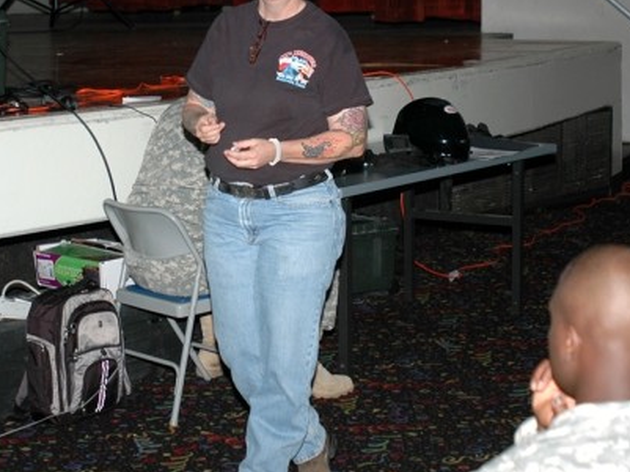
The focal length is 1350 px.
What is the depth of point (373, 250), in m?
5.586
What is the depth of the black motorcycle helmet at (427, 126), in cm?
515.0
